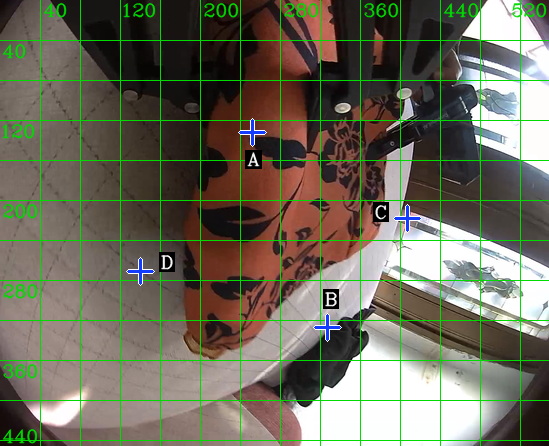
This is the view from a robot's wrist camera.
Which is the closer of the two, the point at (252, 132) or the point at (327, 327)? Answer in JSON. {"result": "point at (252, 132)"}
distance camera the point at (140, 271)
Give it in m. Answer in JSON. {"result_m": 0.125}
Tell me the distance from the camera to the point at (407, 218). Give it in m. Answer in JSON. {"result_m": 0.920}
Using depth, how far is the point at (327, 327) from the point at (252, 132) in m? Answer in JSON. {"result_m": 0.490}
